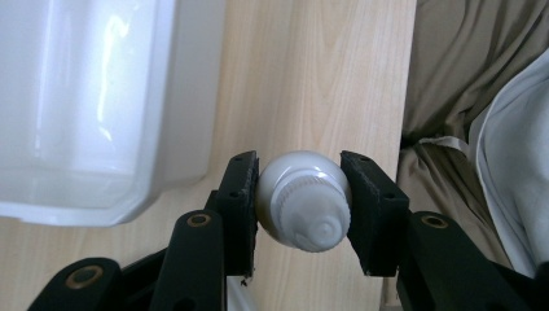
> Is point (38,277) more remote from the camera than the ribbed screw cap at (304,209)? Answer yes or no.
Yes.
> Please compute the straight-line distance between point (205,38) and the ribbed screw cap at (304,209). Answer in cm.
Estimated: 20 centimeters.
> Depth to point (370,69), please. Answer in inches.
About 9 inches from the camera.
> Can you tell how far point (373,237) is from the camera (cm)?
Somewhere near 8 centimeters.
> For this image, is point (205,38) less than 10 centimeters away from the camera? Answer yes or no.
No.
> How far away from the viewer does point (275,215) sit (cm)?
I'd say 9 centimeters.
